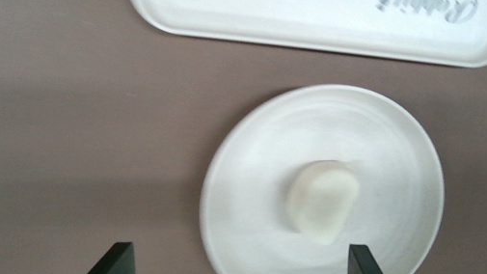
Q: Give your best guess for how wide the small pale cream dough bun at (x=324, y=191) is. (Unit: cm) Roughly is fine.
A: about 5 centimeters
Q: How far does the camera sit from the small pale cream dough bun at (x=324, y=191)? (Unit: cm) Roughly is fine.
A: about 29 centimeters
